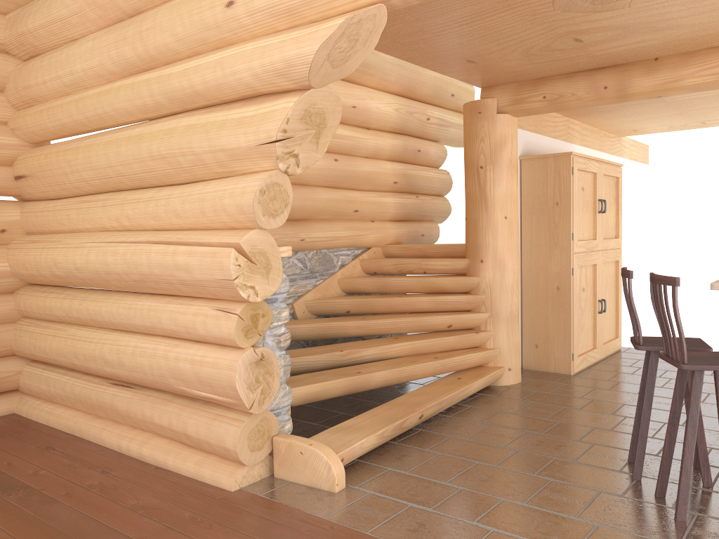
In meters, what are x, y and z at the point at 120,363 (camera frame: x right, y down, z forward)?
(-1.77, 0.69, 4.60)

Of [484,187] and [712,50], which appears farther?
[484,187]

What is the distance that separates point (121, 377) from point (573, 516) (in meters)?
3.27

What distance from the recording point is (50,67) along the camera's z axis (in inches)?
199

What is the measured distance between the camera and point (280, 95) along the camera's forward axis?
371cm

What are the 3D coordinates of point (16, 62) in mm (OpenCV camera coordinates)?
(-3084, -1859, 5598)

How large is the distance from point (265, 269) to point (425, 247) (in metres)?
3.21

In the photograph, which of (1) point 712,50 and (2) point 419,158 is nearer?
(1) point 712,50

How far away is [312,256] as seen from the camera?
20.6 feet

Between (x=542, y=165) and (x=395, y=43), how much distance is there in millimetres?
2750

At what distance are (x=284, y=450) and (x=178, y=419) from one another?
0.80m

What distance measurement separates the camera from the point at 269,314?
13.3 feet

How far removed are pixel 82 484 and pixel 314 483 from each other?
1.52 meters

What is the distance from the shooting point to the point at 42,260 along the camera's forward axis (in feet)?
16.9

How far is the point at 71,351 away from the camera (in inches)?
199

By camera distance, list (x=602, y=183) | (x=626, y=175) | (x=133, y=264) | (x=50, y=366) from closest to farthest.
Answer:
(x=133, y=264)
(x=50, y=366)
(x=602, y=183)
(x=626, y=175)

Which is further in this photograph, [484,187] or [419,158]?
[419,158]

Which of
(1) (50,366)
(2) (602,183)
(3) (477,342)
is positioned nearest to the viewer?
(1) (50,366)

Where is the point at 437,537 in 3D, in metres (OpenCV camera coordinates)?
(0.40, 1.39, 3.23)

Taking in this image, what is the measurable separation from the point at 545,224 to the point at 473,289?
46.7 inches

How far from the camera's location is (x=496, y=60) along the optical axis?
17.4 feet

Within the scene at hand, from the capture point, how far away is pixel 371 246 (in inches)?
274

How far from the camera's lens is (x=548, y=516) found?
3.43m
